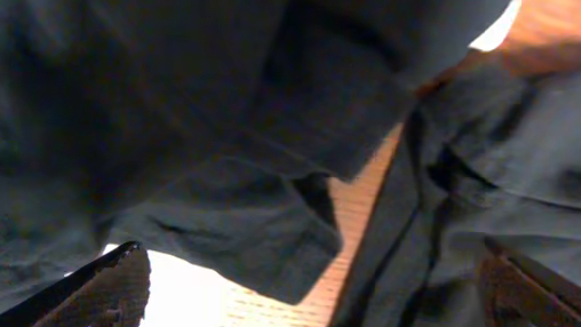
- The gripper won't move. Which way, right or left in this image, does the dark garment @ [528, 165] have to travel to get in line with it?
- left
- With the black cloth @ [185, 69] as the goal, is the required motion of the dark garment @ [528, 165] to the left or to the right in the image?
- left
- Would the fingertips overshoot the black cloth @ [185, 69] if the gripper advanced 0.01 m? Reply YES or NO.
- NO
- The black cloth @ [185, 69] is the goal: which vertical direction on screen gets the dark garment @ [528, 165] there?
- up
